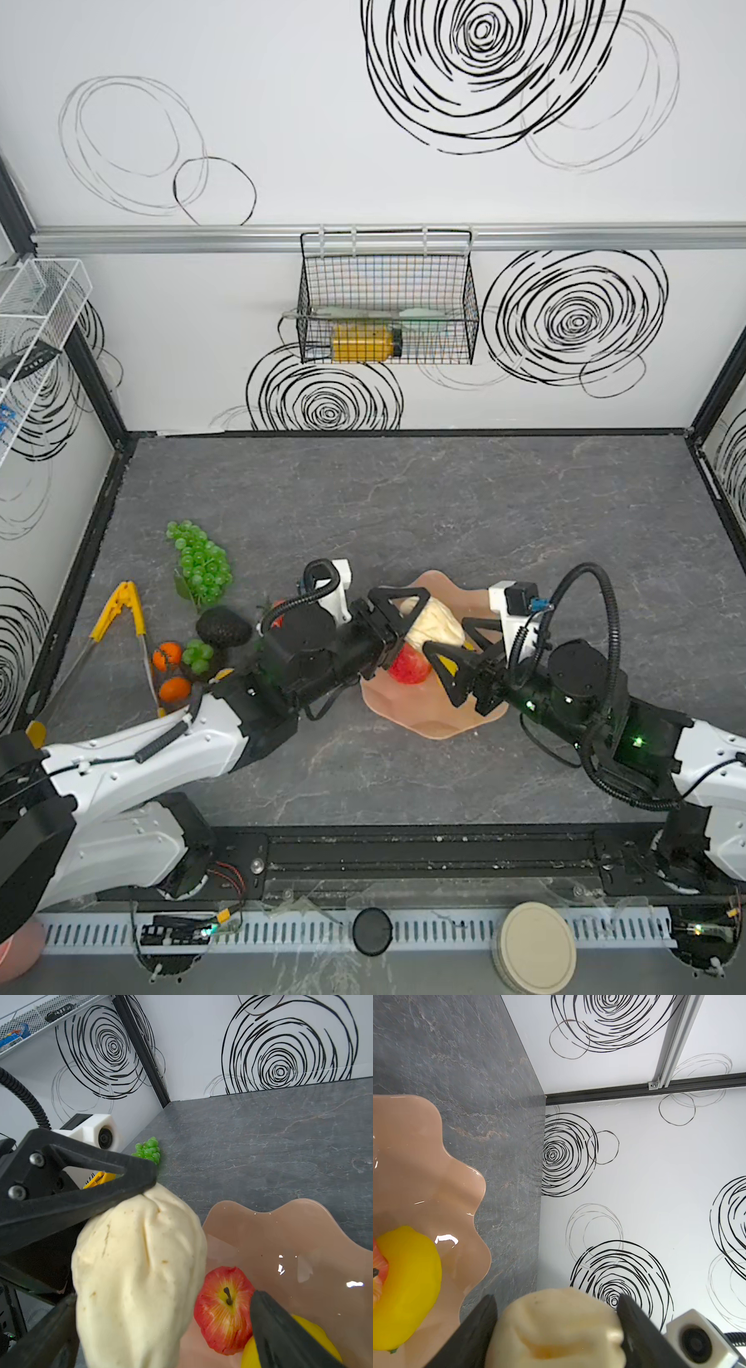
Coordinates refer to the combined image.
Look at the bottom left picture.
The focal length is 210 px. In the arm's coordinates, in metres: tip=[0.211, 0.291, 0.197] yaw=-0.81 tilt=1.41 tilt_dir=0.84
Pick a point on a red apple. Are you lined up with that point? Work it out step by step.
Red apple: at (221, 1310)
Where the gripper would land if it went straight down: (163, 1302)
Error right in the picture ≈ 0.000 m
Error up in the picture ≈ 0.040 m, after correcting for the viewing angle (in raw pixels, the point is below the landing spot)
Picture right, in the arm's axes = (cos(yaw), sin(yaw)) = (cos(-0.81), sin(-0.81)) = (0.689, -0.724)
Picture up, in the arm's axes = (-sin(yaw), cos(yaw)) = (0.724, 0.689)
Move = error right × picture right + error up × picture up = 0.000 × (0.689, -0.724) + 0.040 × (0.724, 0.689) = (0.029, 0.028) m
Goal = tip + move = (0.211, 0.291) + (0.029, 0.028) = (0.240, 0.319) m
Length of the move = √(0.029² + 0.028²) = 0.040 m
Lined up (within 0.02 m)? 0.040 ≥ 0.02, so no
